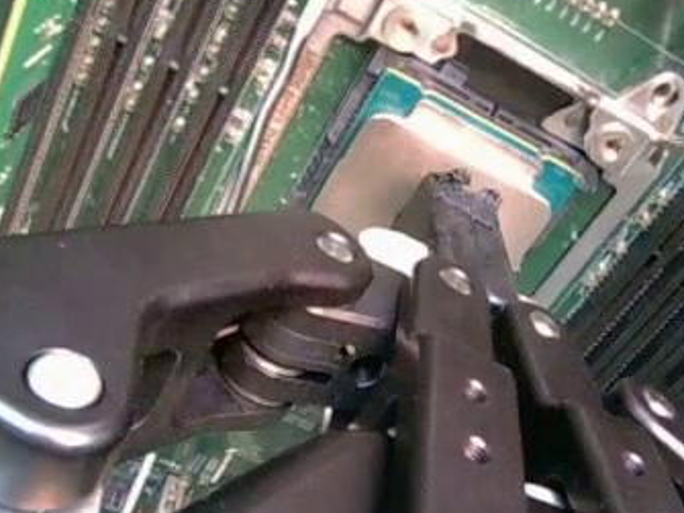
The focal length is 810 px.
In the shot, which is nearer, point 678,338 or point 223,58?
point 223,58

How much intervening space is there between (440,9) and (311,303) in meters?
0.07

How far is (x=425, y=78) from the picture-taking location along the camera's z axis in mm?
153

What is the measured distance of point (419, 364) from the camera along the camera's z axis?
0.310 ft

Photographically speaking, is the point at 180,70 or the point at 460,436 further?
the point at 180,70

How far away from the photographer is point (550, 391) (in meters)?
0.11

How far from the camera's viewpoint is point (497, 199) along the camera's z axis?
15.9 cm

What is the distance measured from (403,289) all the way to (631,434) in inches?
1.50

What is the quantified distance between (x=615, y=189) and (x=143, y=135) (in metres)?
0.10

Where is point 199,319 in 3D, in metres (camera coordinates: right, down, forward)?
(-0.016, 0.007, 0.093)

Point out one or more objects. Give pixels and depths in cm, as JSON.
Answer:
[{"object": "small silvery-grey square cpu", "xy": [399, 158], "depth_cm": 15.8}]

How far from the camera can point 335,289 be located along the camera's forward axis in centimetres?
10.8

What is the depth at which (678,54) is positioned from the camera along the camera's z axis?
0.15m

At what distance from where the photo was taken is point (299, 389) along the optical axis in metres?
0.11

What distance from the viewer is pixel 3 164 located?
0.15 meters

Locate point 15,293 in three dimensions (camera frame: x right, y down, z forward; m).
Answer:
(-0.030, 0.003, 0.077)

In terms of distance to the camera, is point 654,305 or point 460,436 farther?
point 654,305

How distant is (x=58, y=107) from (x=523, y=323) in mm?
98
